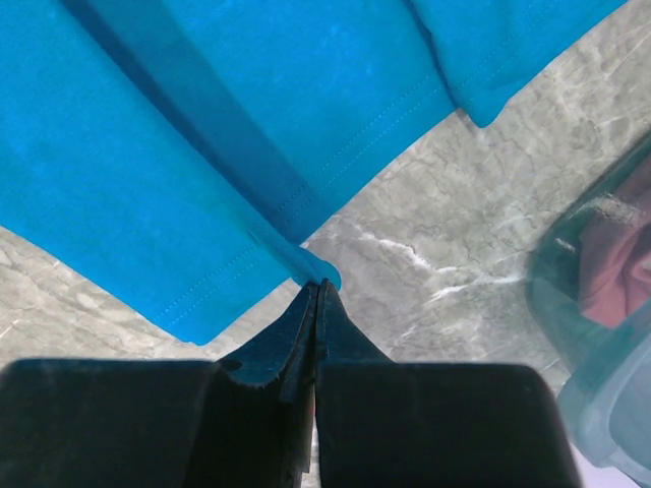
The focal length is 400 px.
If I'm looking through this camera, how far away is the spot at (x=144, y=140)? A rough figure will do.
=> 140 millimeters
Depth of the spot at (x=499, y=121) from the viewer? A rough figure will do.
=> 178 millimeters
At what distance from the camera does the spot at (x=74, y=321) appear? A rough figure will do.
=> 176 millimeters
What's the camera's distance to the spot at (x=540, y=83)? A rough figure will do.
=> 174 millimeters
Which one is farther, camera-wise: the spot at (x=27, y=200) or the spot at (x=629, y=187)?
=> the spot at (x=629, y=187)
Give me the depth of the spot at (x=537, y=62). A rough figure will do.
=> 161 millimeters
